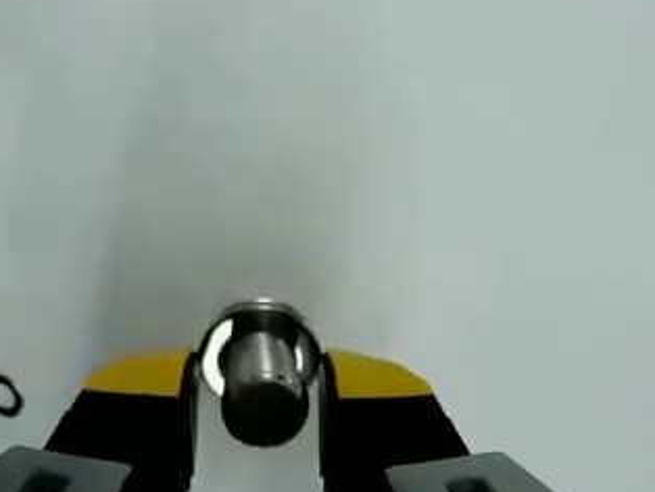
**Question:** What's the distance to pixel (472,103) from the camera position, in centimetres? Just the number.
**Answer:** 16.7

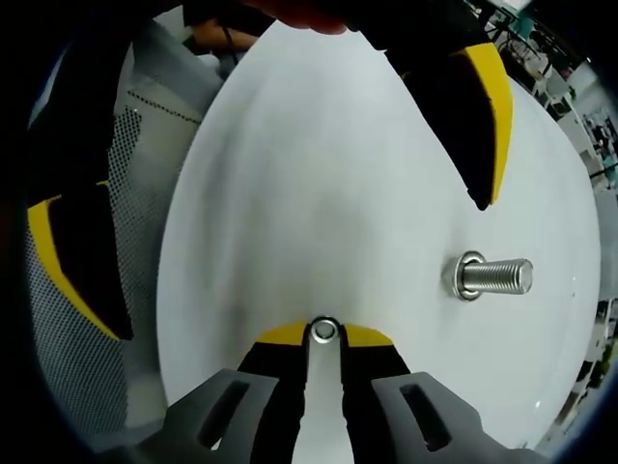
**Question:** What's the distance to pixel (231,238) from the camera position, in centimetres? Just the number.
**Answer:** 13.1

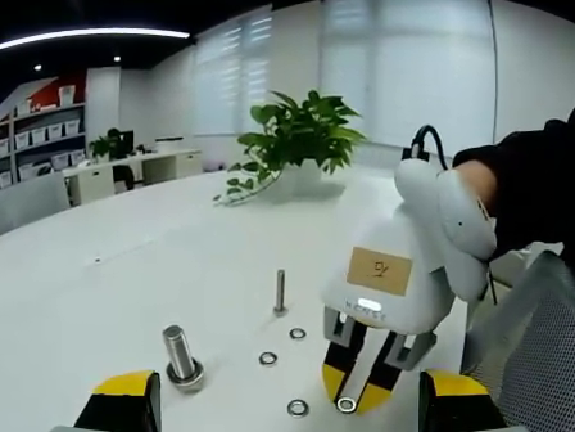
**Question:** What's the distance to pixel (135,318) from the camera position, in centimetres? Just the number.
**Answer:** 28.9

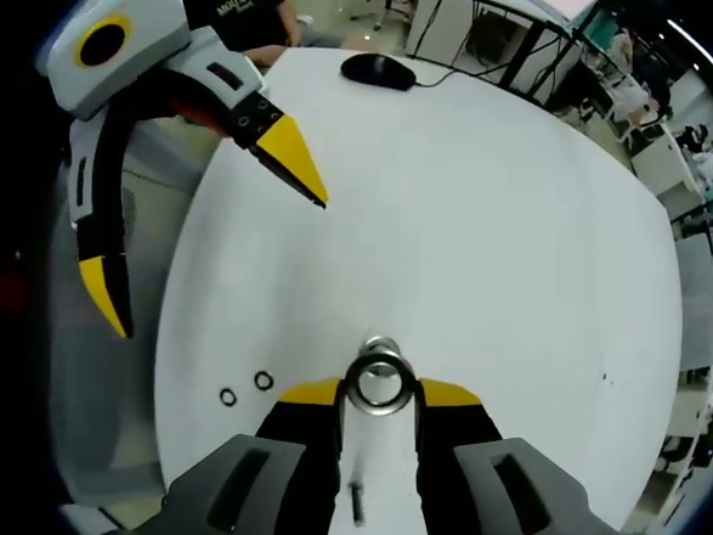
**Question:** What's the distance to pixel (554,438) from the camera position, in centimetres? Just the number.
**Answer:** 19.9

